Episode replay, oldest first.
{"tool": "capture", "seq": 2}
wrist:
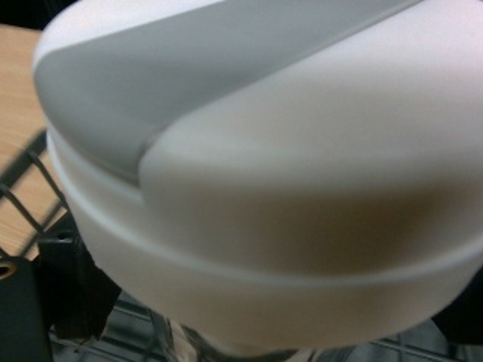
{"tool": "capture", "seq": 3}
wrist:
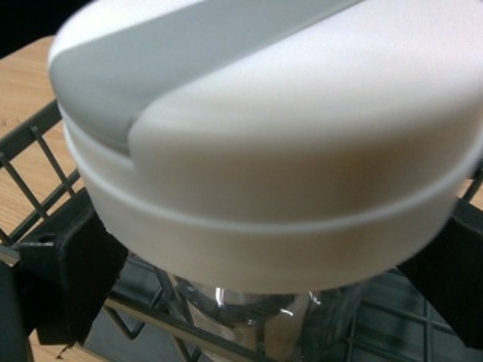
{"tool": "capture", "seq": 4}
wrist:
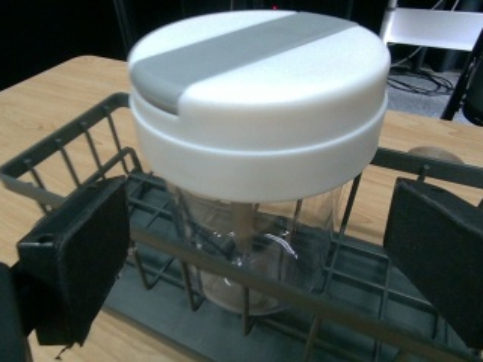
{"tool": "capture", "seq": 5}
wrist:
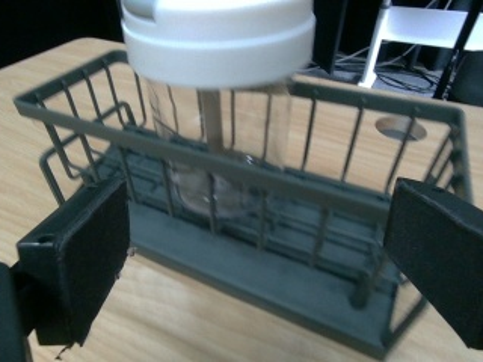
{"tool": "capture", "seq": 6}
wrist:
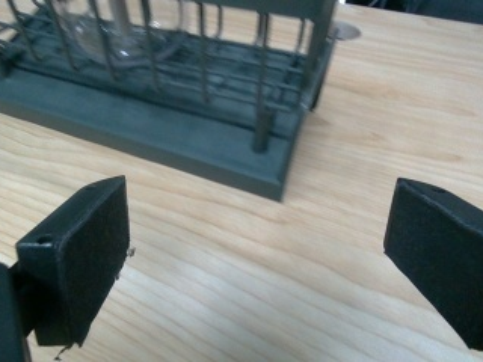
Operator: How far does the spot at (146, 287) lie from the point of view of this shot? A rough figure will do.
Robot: 6 inches.
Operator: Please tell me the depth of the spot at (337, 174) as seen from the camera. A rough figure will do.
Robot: 8 inches.
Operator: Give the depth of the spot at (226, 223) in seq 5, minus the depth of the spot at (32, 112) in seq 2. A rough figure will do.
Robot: -4 inches.
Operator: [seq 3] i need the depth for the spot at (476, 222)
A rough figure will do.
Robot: 3 inches.
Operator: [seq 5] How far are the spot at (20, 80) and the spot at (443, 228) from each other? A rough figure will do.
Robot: 21 inches.
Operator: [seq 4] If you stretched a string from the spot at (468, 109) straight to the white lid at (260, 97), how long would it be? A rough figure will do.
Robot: 34 inches.
